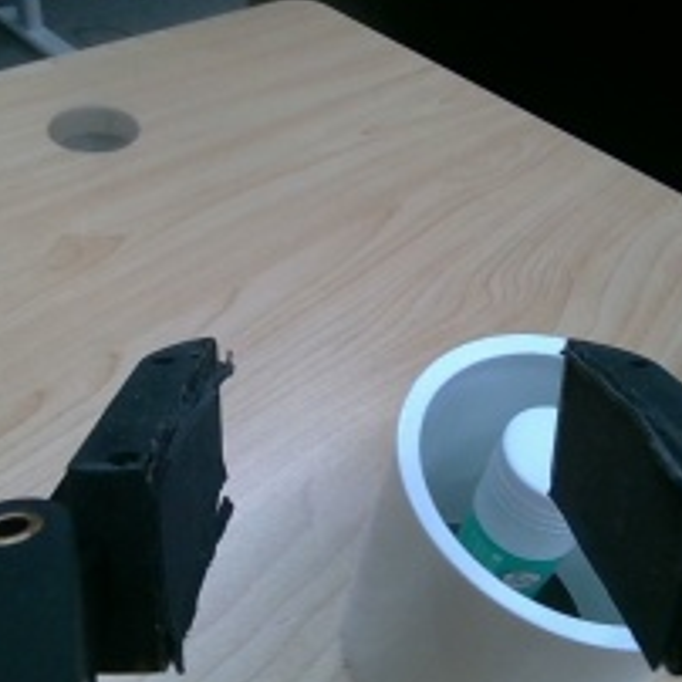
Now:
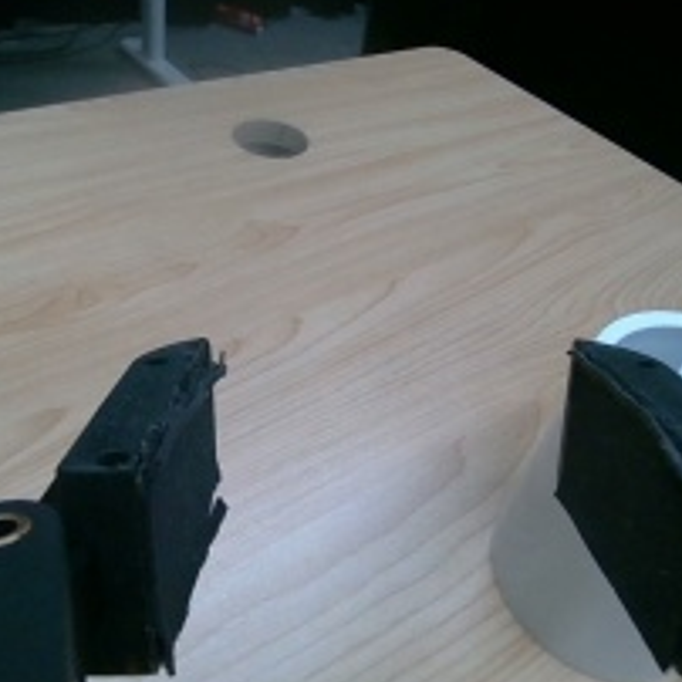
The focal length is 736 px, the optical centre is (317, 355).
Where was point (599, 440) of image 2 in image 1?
on the gripper
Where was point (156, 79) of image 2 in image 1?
[38, 50]
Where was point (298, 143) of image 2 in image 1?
[130, 131]
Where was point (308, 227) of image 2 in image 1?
[136, 235]
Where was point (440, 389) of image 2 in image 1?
[287, 420]
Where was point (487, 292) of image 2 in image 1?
[346, 288]
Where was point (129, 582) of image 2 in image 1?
on the gripper
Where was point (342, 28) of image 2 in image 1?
out of view
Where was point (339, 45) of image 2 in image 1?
out of view
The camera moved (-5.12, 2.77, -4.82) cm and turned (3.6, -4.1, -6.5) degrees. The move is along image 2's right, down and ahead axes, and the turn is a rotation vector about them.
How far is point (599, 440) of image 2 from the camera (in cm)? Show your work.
Match in image 1: it moves with the camera, so can't triangulate
Depth ≈ 9.1 cm
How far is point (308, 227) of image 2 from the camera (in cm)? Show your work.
Match in image 1: (136, 235)
Lens distortion: small
With the camera's turn undone = (136, 235) rotated by (-3.6, 4.1, 6.5) degrees = (204, 267)
Parallax in x = 204 − 308 = -104 px
Pixels from centre = 204 − 317 = -113 px
Depth = (focal length × move right − pixels from centre × move ahead) ÷ parallax = (736 × (-5.12) − (-113) × (-4.82)) ÷ (-104) = (-3768.32 − 544.66) ÷ (-104) = -4312.98 ÷ (-104) = 41.5 cm
